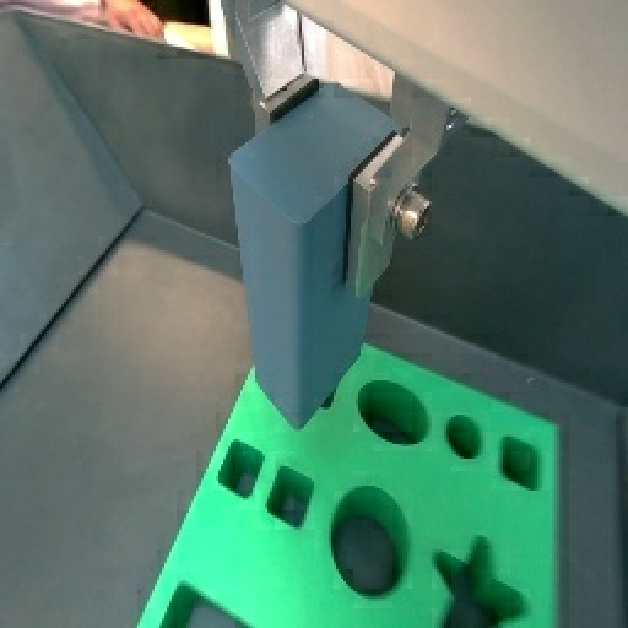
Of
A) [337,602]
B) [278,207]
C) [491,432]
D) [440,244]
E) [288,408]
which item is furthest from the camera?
[440,244]

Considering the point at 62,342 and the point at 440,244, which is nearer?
the point at 440,244

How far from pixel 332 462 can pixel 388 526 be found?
0.057m

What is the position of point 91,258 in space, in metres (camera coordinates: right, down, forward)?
(-0.243, -0.047, 0.429)

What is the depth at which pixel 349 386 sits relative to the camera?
300 mm

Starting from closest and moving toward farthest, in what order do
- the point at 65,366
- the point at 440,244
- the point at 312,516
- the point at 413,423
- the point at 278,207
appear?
the point at 278,207
the point at 312,516
the point at 413,423
the point at 440,244
the point at 65,366

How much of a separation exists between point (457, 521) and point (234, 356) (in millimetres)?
221

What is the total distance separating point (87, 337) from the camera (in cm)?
38.7

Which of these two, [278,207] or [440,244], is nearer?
[278,207]

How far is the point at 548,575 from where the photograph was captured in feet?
0.770

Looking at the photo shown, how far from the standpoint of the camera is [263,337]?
159mm

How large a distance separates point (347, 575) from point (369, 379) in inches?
4.32

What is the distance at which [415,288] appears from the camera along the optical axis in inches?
14.69

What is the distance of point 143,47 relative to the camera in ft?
1.232

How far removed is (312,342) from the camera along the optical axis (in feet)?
0.486

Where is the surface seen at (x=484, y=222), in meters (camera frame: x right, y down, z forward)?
(0.149, -0.058, 0.319)

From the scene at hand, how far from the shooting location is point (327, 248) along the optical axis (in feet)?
0.406

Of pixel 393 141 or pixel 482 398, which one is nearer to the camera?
pixel 393 141

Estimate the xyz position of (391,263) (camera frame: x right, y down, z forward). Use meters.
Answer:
(0.082, -0.036, 0.372)

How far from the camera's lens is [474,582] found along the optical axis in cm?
26.3

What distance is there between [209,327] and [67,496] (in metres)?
0.162

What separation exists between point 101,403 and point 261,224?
301 mm

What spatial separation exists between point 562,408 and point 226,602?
307mm
